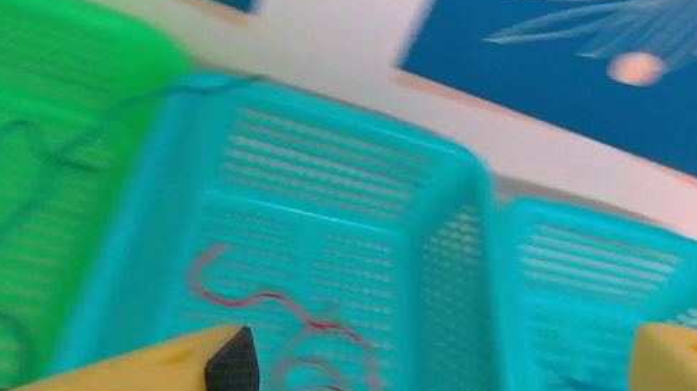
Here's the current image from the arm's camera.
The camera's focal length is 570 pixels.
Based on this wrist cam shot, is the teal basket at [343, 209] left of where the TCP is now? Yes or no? Yes.
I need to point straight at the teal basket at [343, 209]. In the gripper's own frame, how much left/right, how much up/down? Left by 0.084 metres, down by 0.199 metres.
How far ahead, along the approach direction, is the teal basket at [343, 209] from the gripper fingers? 0.359 metres.
